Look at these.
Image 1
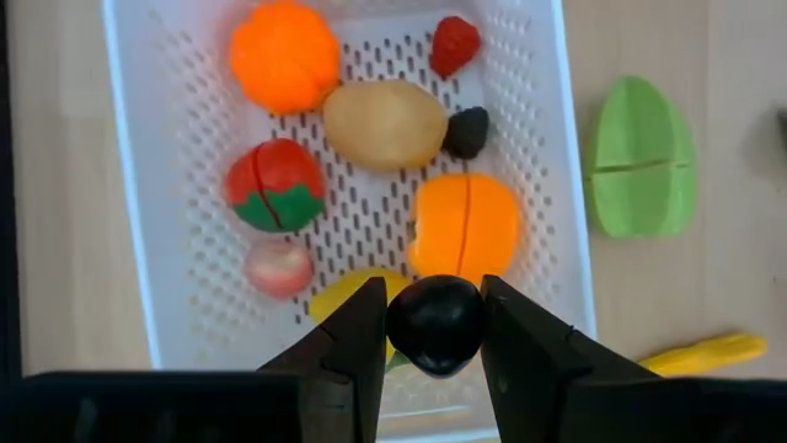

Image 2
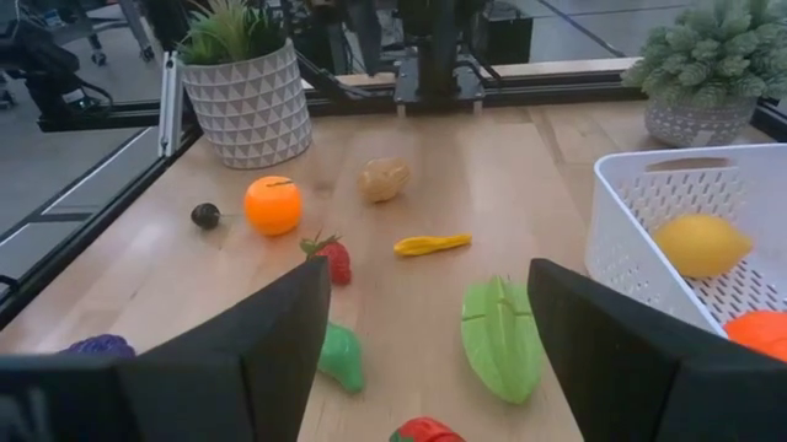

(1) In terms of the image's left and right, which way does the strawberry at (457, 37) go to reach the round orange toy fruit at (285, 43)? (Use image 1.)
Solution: Left.
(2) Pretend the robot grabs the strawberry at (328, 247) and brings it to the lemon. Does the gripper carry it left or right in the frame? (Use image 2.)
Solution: Right.
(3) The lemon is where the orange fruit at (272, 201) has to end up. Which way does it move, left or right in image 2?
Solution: Right.
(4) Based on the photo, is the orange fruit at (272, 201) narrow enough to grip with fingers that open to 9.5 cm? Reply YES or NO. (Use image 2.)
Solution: YES.
